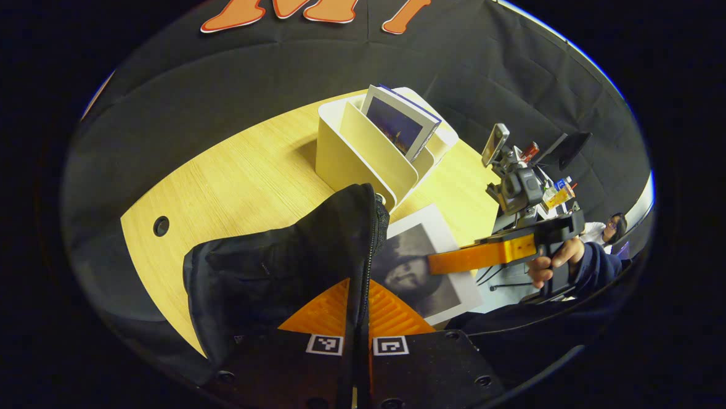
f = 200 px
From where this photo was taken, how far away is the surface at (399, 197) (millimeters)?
452 mm
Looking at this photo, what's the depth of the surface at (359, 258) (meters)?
0.132 m
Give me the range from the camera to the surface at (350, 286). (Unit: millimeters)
118 mm
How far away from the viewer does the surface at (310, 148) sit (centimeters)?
51.9 cm
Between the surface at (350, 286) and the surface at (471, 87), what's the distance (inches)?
47.2 in
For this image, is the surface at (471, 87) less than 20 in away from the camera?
no
